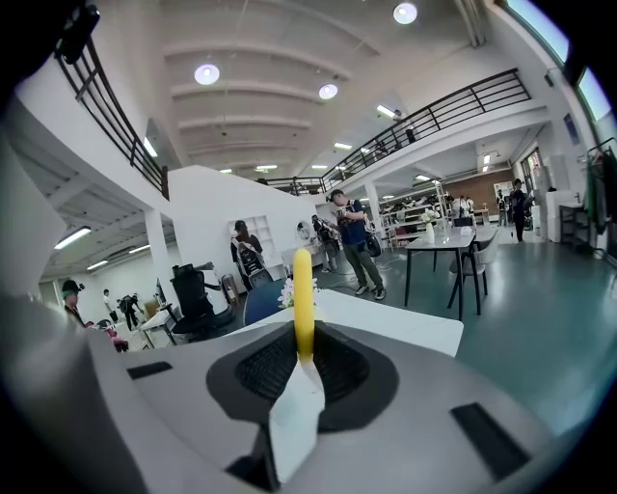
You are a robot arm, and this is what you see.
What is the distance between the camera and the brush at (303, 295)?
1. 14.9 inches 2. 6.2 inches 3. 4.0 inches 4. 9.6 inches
3
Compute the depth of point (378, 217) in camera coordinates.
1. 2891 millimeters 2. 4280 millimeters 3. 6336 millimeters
2
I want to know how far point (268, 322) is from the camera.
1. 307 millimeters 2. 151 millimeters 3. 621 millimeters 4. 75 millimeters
3
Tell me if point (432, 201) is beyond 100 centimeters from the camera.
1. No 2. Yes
2
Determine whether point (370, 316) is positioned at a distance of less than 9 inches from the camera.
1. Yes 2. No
2
